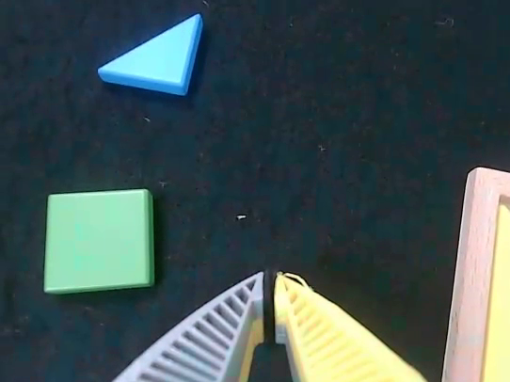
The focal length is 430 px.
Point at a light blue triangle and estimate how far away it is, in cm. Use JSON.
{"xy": [155, 61], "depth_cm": 17.2}
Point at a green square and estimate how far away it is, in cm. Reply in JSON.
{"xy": [99, 240], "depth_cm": 15.2}
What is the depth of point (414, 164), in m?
0.174
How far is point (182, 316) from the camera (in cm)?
15.5
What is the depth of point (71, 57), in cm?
17.7
